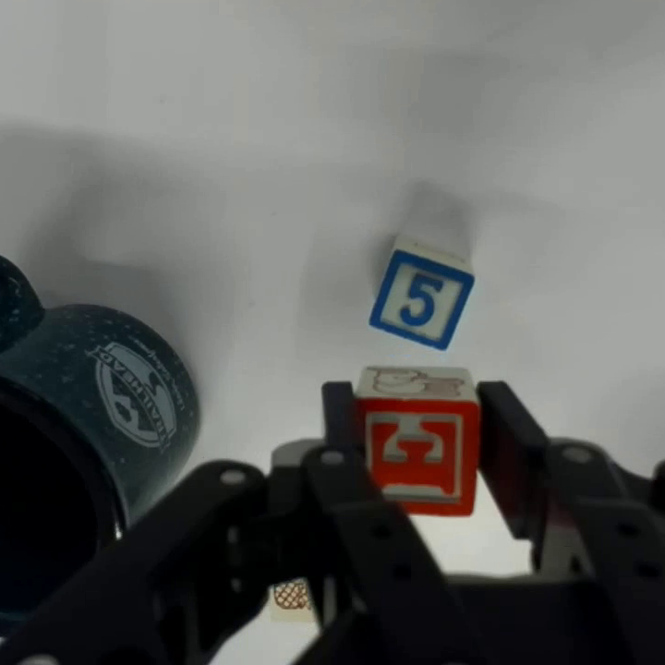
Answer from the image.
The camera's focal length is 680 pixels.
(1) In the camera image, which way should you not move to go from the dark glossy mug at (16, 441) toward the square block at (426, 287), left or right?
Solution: left
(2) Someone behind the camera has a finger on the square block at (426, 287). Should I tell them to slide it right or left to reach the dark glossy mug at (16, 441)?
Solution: left
